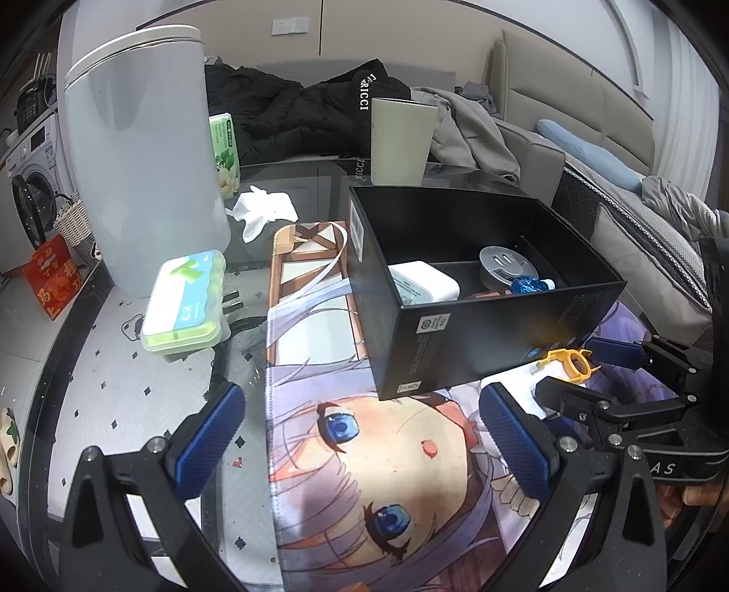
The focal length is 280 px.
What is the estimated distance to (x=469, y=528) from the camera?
0.315ft

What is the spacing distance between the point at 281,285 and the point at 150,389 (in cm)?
12.8

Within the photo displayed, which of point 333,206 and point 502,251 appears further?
point 333,206

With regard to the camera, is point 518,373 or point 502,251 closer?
point 518,373

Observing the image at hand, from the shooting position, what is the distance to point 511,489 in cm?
10.9

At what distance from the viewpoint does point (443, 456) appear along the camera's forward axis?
12.6 centimetres

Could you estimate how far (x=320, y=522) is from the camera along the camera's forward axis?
3.90 inches

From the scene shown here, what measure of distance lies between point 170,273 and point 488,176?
0.56m

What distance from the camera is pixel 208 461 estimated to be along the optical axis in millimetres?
69

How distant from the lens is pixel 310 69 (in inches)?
36.55

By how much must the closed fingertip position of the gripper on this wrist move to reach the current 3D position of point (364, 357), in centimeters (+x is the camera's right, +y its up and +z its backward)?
(0.1, 0.1, -4.0)

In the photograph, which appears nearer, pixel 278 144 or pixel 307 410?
pixel 307 410

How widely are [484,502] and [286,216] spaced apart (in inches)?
12.00

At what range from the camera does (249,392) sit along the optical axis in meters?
0.15

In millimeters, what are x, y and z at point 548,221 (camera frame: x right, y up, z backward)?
(162, 71, -198)

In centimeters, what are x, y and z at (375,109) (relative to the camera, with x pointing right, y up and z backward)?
(1.6, 23.1, -27.6)

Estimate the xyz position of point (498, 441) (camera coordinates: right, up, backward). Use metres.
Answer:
(0.051, -0.052, -0.086)

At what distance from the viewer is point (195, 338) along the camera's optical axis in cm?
13.3

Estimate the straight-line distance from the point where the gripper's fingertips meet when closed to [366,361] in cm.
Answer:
3.7

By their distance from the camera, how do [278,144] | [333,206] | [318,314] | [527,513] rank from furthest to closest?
[278,144] > [333,206] > [318,314] > [527,513]

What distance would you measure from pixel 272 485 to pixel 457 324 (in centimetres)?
11.5

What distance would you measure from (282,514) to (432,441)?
86 mm

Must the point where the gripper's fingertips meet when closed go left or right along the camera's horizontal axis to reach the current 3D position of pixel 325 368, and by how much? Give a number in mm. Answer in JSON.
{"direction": "left", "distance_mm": 22}

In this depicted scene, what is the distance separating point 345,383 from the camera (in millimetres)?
156

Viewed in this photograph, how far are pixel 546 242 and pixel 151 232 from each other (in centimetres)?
33.6

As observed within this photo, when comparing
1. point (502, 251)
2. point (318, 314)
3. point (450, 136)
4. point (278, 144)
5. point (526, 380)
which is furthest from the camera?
point (450, 136)

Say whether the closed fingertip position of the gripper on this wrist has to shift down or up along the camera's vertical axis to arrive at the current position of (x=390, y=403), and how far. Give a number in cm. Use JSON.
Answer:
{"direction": "down", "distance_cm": 2.1}
